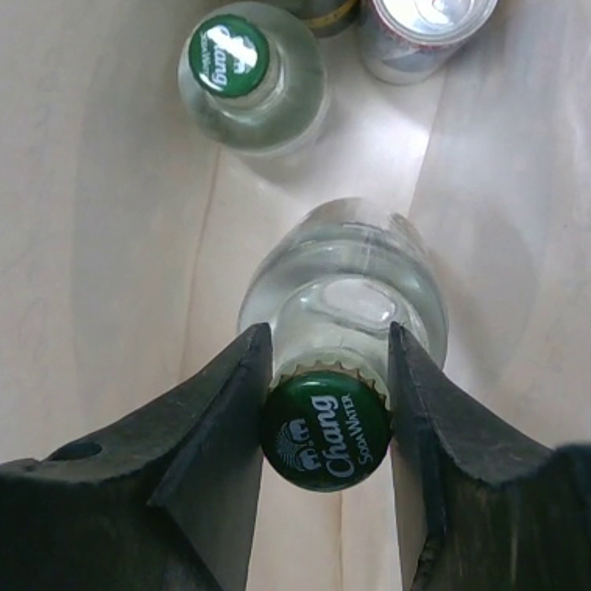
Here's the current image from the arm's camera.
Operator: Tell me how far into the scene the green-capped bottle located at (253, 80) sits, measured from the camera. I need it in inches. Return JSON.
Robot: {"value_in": 8.0}
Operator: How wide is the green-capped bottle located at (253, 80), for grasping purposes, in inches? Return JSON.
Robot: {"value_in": 2.3}
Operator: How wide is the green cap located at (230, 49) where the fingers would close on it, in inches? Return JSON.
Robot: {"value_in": 1.0}
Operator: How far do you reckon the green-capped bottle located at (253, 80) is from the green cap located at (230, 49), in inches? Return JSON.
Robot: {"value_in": 0.5}
